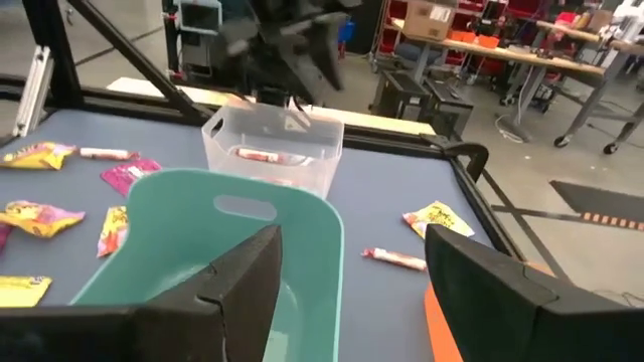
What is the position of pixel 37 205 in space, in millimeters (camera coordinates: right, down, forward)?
(-310, 25, 350)

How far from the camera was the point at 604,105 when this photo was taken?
3.225m

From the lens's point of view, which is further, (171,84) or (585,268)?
(585,268)

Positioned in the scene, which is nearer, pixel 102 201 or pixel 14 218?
pixel 14 218

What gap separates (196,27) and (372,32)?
7.044 ft

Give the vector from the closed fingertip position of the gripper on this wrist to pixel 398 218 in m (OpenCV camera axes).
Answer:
(0.101, 0.035, 0.374)

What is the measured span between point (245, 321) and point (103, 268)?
237 mm

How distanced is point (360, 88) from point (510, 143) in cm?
150.0

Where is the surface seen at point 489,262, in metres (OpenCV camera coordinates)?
(0.040, 0.020, 0.079)

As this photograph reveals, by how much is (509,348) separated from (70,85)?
72.0 cm

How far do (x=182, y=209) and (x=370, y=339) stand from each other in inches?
8.74

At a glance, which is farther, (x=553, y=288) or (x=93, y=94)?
(x=93, y=94)

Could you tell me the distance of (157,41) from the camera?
3.416 m

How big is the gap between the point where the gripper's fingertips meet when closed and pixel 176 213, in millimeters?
245

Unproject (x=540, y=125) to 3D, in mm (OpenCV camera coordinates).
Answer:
(2309, -611, 3444)

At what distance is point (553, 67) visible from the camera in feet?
9.159

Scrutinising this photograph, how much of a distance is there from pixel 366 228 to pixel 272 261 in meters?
0.377

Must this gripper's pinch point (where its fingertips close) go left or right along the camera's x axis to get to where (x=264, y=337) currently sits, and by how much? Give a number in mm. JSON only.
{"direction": "left", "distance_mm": 26}

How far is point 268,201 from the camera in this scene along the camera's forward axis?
0.306 meters

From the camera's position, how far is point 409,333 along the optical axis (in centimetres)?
33.5

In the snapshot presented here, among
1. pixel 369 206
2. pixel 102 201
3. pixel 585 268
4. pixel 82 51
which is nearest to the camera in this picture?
pixel 102 201

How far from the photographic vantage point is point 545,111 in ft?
12.445

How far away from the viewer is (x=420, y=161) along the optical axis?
0.631 metres

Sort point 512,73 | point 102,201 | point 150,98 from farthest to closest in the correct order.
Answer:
point 512,73 → point 150,98 → point 102,201

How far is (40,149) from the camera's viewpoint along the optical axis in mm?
441

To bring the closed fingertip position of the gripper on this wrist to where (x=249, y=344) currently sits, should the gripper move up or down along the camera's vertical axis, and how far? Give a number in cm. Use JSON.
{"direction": "down", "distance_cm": 1.8}

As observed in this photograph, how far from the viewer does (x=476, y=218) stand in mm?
511
